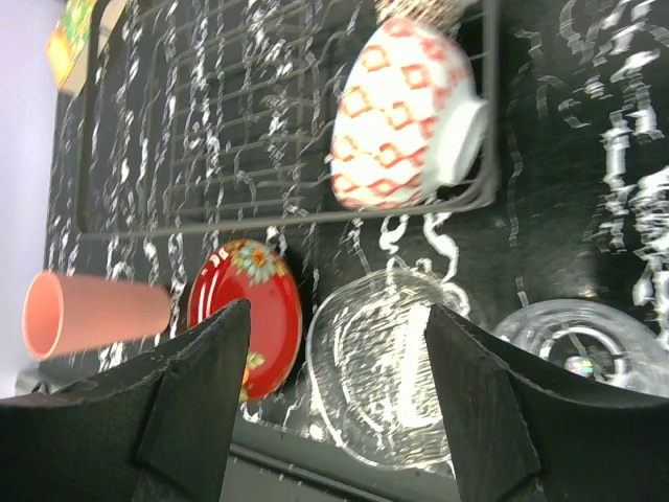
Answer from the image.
Which sideways error, left or right from the camera's view, does the gripper have when the pink cup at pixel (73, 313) is the reference?
Options: right | left
Answer: right
During a left-to-right gripper sweep in the camera's view, is the pink cup reached before or after the gripper's present spot?
Options: before | after
Answer: before
